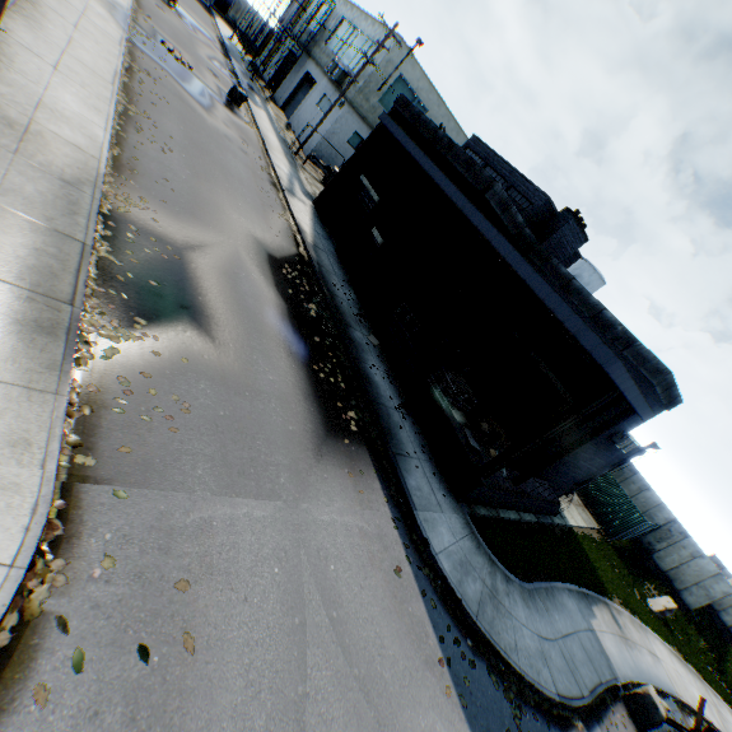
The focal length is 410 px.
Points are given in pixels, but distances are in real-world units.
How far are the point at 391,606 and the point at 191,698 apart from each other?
13.5ft

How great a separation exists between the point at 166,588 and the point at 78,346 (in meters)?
3.92

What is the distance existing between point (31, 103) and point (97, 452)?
9078 millimetres

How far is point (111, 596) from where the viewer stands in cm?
472

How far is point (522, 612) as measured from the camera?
1083 centimetres

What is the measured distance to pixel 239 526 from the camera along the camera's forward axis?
6.54 meters

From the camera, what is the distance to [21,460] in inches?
189

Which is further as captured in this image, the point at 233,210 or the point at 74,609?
the point at 233,210

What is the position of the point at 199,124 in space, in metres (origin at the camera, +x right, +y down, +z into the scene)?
(-7.31, -10.62, 18.43)

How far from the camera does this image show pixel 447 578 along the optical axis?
30.7ft

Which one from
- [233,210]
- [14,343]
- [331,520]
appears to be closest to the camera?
[14,343]

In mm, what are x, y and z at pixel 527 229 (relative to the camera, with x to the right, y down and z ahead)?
(6809, -5682, 17021)

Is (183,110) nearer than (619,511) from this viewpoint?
Yes

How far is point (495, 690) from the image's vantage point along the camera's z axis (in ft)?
27.4

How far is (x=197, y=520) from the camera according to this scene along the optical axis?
20.0 ft

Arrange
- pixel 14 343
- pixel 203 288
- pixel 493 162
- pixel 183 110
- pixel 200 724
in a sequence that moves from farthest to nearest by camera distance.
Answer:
pixel 493 162 → pixel 183 110 → pixel 203 288 → pixel 14 343 → pixel 200 724

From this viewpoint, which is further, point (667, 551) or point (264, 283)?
point (667, 551)

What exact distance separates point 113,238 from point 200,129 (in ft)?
39.2

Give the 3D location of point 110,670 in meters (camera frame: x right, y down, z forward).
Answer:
(-2.68, 3.20, 4.29)

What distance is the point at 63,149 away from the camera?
940cm

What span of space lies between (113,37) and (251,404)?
17866 mm

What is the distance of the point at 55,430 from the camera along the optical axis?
5292mm

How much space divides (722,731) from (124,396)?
2628 cm
